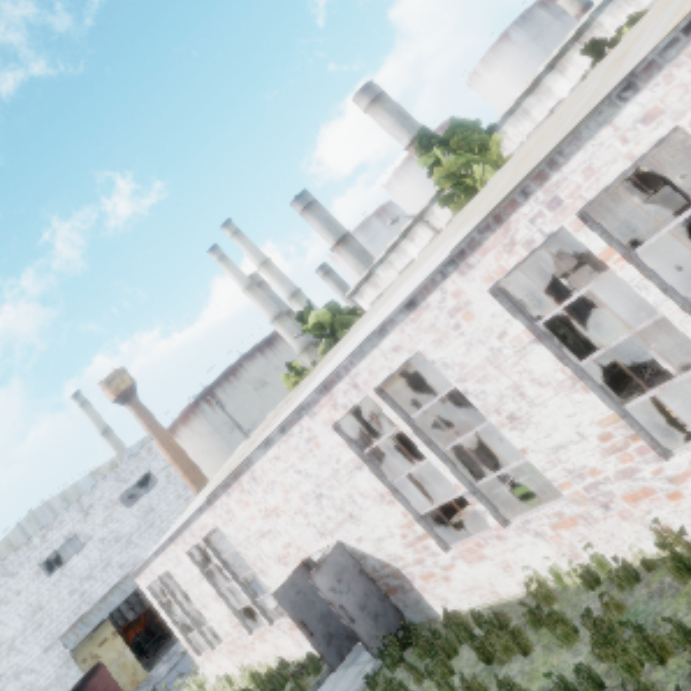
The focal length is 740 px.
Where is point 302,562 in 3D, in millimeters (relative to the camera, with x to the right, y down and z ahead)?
(-1315, 5296, 20361)

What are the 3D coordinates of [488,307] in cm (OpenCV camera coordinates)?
(201, -68, 1170)

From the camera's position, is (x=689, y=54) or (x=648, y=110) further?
(x=648, y=110)

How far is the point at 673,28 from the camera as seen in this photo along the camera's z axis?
7727 mm

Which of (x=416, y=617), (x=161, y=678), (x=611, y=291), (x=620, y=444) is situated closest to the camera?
(x=620, y=444)

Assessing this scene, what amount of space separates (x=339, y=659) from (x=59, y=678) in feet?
106

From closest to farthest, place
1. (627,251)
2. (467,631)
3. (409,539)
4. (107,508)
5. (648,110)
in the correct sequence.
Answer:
(648,110)
(627,251)
(467,631)
(409,539)
(107,508)

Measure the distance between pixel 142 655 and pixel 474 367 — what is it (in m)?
53.1

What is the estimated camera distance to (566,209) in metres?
9.96

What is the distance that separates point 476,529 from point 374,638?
12.8 feet

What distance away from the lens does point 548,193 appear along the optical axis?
997 centimetres

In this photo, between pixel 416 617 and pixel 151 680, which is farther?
pixel 151 680

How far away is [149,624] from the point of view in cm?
5895

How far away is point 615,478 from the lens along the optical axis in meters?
12.2

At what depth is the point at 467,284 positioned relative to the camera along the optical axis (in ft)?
38.3

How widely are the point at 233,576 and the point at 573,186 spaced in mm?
18104

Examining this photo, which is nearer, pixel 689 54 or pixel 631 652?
pixel 689 54

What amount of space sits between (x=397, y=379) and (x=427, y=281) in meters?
6.75

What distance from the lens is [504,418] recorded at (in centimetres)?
1286

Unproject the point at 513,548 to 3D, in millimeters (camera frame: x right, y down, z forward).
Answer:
(2725, 3329, 14606)

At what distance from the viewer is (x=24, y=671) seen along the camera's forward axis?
44296mm

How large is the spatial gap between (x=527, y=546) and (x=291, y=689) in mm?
9545

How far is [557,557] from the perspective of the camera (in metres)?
14.0
